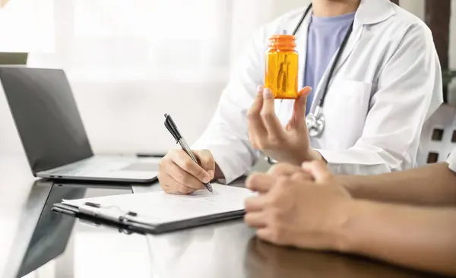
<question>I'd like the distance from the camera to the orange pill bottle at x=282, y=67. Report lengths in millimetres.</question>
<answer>The camera is 1262 mm from the orange pill bottle at x=282, y=67.</answer>
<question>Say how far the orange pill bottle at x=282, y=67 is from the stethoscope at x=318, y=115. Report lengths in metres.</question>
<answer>0.268 m</answer>
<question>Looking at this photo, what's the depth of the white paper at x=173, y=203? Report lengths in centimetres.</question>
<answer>Roughly 116.5 cm.</answer>
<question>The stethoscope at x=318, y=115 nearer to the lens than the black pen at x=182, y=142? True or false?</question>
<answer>False.</answer>
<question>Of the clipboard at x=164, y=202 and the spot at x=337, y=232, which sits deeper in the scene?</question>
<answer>The clipboard at x=164, y=202.</answer>
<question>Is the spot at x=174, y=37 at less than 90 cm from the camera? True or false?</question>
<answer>False.</answer>
